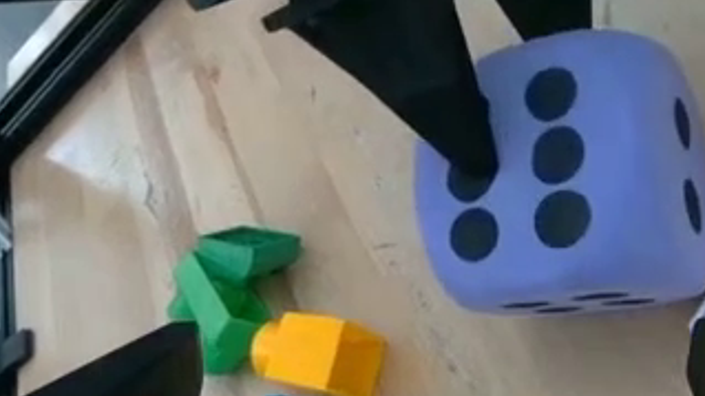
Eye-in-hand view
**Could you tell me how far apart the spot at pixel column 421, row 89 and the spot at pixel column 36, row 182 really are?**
51.8cm

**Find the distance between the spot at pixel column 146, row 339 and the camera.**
9.7cm

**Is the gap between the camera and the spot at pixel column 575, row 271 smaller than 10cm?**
no

